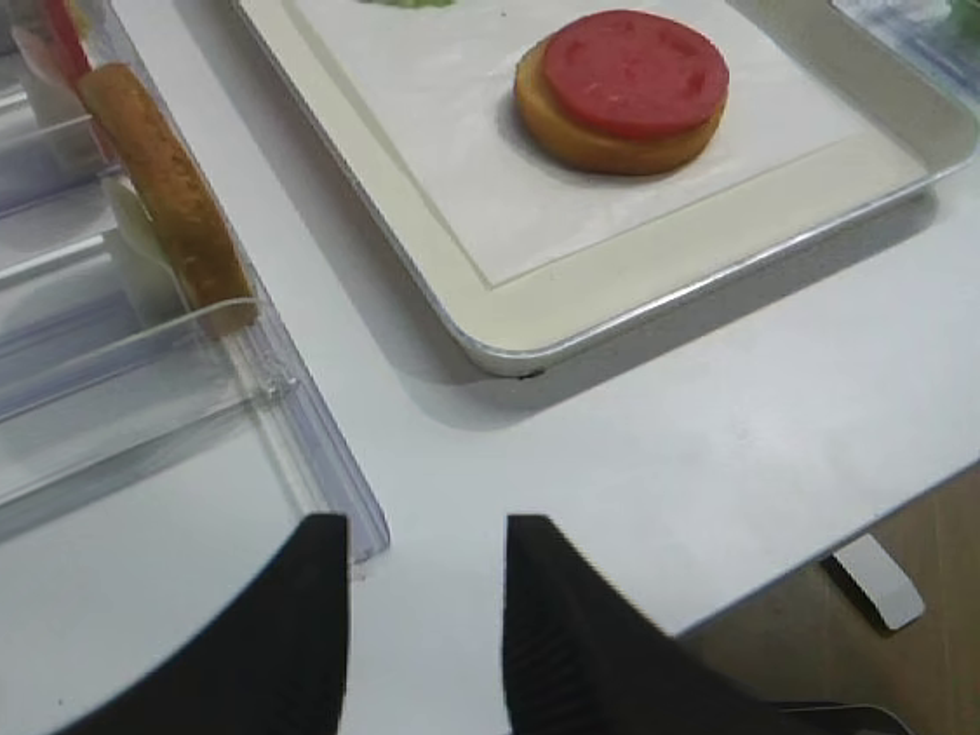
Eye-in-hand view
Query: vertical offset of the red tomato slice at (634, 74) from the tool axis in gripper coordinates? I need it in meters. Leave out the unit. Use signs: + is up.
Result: 0.057
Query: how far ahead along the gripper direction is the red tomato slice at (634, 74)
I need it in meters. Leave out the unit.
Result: 0.302
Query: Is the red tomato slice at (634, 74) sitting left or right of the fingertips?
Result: right
